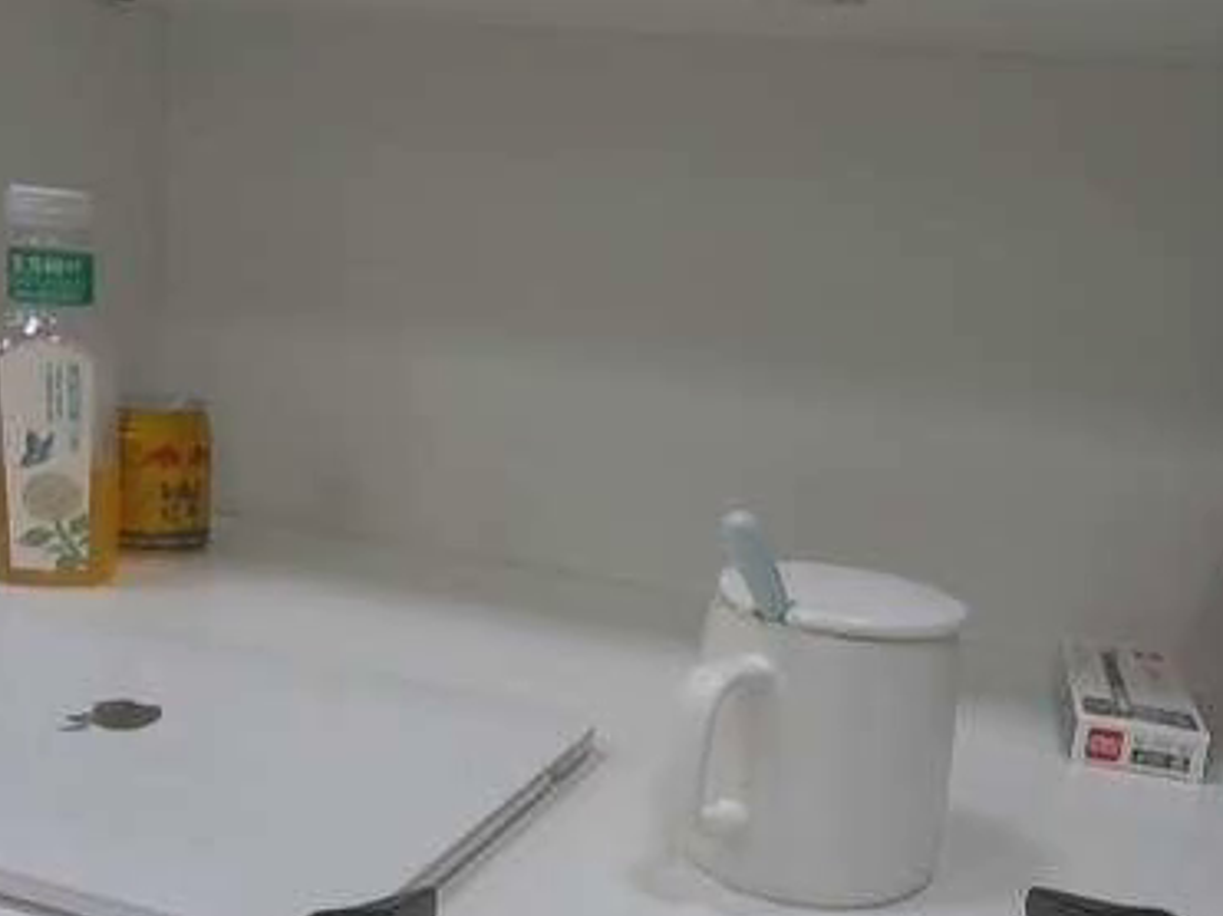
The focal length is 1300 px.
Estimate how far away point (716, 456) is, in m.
0.789
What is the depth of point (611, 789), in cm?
49.3
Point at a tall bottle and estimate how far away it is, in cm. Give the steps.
Location: (51, 377)
Opposite edges: (54, 189), (54, 584)
Size in pixels = 584 - 189 = 395 px
Physical size ~ 20.1 cm
Depth = focal length * physical size / size in pixels = 1300 * 20.1 / 395 = 66.2 cm
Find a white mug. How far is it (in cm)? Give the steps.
Location: (805, 779)
Opposite edges: (788, 902), (840, 566)
Size in pixels = sqrt((840 - 788)**2 + (902 - 566)**2) = 340 px
Physical size ~ 11.3 cm
Depth = focal length * physical size / size in pixels = 1300 * 11.3 / 340 = 43.2 cm
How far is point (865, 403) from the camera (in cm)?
75.5
